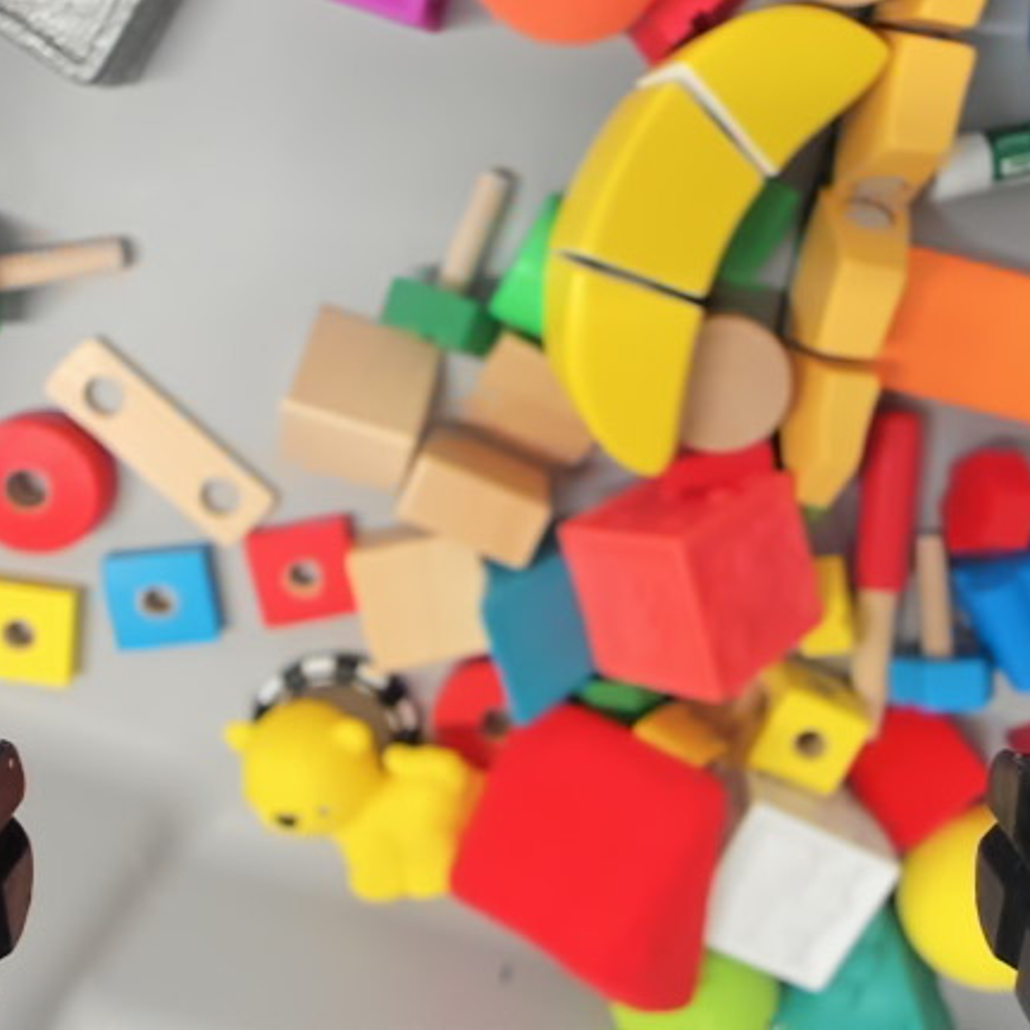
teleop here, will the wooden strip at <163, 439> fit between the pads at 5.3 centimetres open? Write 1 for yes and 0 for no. 1
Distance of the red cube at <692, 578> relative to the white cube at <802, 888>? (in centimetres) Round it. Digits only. 13
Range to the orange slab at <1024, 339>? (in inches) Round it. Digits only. 15
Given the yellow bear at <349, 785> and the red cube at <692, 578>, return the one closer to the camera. red cube
